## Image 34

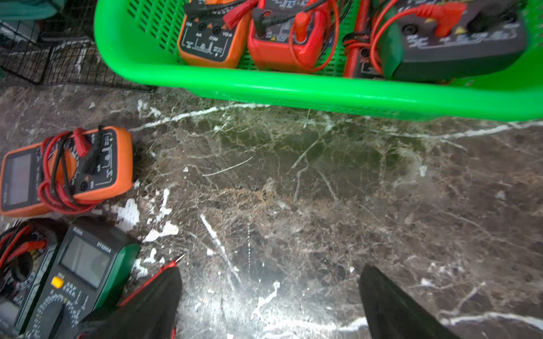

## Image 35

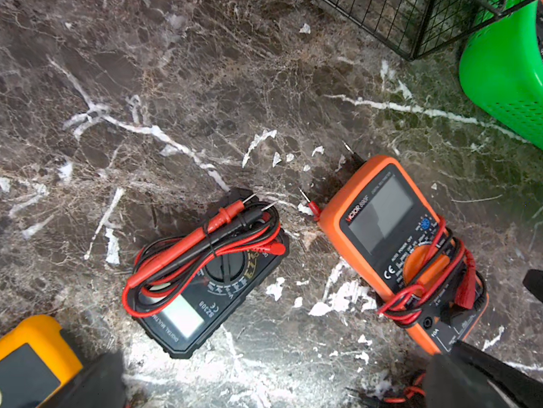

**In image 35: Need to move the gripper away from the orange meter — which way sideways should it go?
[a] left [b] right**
a

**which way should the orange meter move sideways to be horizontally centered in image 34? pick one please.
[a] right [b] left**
a

